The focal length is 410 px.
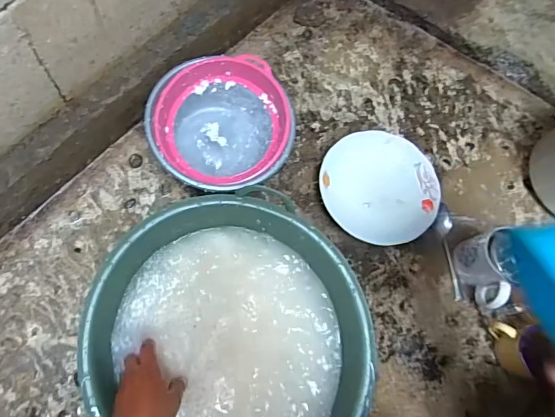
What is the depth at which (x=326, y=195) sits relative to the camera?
2.292 ft

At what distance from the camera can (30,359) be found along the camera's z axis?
593 mm

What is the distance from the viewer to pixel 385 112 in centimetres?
79.4

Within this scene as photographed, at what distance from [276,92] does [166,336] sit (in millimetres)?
407

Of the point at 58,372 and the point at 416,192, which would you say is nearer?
the point at 58,372

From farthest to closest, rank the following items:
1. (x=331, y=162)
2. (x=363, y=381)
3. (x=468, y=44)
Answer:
(x=468, y=44) > (x=331, y=162) > (x=363, y=381)

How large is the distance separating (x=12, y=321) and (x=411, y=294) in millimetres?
631

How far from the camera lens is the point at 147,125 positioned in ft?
1.962

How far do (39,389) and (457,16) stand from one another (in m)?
0.996

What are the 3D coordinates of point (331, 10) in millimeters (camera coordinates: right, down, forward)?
(110, -417, 840)

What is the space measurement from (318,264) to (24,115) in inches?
17.98

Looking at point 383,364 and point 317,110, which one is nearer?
point 383,364

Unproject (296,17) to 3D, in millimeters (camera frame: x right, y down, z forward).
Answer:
(37, -394, 814)

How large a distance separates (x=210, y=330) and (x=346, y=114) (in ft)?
1.502

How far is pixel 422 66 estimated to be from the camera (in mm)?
827

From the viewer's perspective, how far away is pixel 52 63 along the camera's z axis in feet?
1.615

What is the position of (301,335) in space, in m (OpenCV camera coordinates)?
(0.028, 0.169, 0.586)

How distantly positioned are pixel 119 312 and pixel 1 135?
11.62 inches

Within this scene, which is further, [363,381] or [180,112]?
[180,112]

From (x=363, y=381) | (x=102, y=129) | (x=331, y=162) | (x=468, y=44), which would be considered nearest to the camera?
(x=363, y=381)

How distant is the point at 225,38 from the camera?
29.33 inches

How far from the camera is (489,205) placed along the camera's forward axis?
2.538ft

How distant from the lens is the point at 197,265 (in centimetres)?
60.1
